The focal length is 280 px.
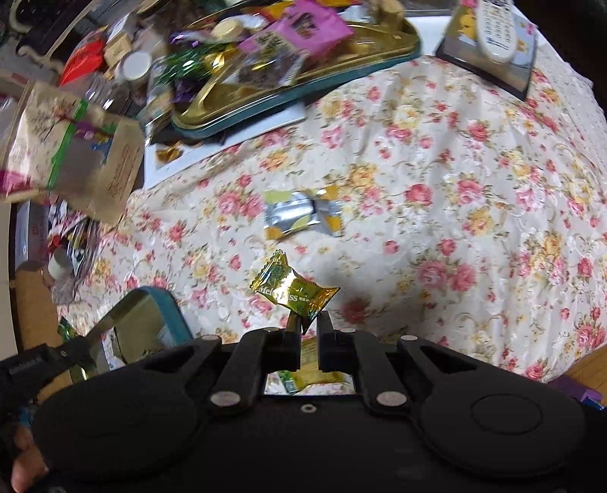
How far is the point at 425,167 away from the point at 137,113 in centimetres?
40.2

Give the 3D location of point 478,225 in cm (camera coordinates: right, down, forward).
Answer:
(15.9, -2.2, 23.3)

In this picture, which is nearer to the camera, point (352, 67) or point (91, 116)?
point (352, 67)

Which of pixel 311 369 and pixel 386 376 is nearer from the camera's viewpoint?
pixel 386 376

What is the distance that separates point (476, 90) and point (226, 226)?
0.324 m

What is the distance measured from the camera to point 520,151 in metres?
0.224

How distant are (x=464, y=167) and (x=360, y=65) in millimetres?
148

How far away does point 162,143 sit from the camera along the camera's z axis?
1.059 ft

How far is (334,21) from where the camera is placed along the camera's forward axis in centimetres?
22.7

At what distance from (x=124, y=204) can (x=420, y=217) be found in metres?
0.373

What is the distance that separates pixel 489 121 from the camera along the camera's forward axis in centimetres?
23.5

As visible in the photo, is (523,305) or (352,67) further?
(352,67)

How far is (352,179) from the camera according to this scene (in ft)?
0.884

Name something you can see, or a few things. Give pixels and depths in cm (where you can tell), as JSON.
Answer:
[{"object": "remote", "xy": [497, 27]}, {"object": "gold foil candy", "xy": [292, 292], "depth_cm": 13.7}, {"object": "floral tablecloth", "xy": [436, 197], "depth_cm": 24.3}]

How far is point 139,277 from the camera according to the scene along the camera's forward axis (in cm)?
32.6

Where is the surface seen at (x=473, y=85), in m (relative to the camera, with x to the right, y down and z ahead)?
(0.183, -0.184, 0.241)

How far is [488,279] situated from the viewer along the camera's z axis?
0.222 m

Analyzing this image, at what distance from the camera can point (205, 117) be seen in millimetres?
252
